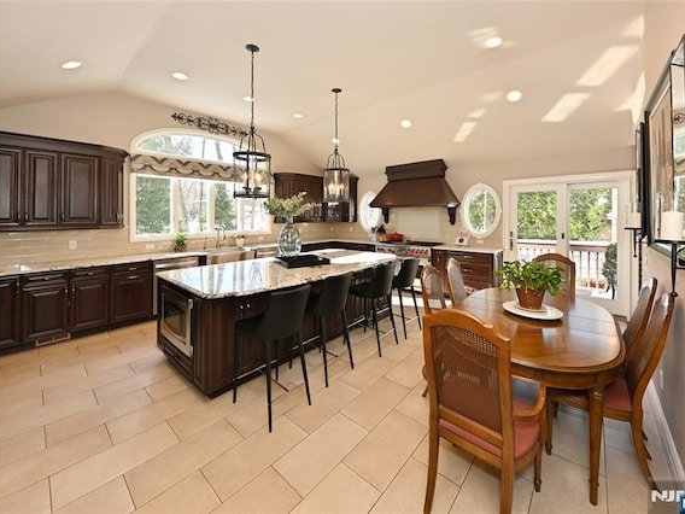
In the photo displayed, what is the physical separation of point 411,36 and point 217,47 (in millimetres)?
2080

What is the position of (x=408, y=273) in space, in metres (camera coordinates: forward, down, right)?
(3.96, 0.21, 0.83)

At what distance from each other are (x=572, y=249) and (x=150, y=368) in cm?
619

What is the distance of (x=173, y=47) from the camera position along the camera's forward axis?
134 inches

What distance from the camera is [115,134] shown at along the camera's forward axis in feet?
15.1

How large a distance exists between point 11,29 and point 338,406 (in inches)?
149

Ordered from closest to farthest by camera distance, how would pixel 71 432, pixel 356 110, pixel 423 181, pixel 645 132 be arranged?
pixel 71 432, pixel 645 132, pixel 356 110, pixel 423 181

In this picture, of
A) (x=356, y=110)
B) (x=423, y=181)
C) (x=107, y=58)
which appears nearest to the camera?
(x=107, y=58)

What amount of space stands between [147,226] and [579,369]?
571 cm

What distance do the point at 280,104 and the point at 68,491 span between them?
5.15 m

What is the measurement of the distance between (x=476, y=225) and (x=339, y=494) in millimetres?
5485

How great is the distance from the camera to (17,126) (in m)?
3.78

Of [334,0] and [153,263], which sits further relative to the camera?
[153,263]

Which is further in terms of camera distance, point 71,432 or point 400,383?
point 400,383

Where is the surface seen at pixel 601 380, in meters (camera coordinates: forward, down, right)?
(1.55, 0.61, 1.27)

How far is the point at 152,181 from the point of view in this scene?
5122mm

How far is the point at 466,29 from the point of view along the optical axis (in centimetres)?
311

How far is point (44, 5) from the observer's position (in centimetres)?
215

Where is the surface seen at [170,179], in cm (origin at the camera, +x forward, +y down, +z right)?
(533, -133, -295)

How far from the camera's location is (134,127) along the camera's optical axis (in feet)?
15.8

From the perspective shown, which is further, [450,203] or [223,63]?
[450,203]

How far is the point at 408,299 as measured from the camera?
580 centimetres

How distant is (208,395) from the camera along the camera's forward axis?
258 cm
